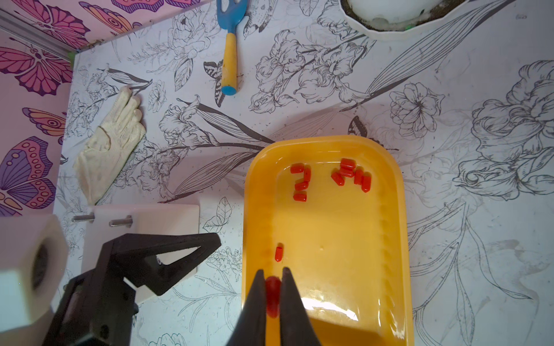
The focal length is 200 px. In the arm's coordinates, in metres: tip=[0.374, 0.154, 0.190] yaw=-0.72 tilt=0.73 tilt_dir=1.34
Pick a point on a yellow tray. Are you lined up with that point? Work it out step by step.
Yellow tray: pixel (341, 233)
Where the gripper would land if lowered straight down: (325, 232)
Gap right in the image ~ 0.021 m
Gap up in the image ~ -0.001 m
Image right, in the arm's axes = (cos(yaw), sin(yaw)) = (cos(-0.72), sin(-0.72)) = (0.752, -0.659)
Image up, in the arm's axes = (-sin(yaw), cos(yaw)) = (0.659, 0.752)
Move = gap right * image right + gap up * image up = 0.021 * (0.752, -0.659) + (-0.001) * (0.659, 0.752) = (0.015, -0.015) m
Goal = tip + move = (0.374, 0.154) + (0.015, -0.015) = (0.389, 0.139) m
Length of the move = sqrt(0.015**2 + (-0.015)**2) = 0.021 m
Lined up (within 0.02 m)? 0.021 >= 0.02, so no
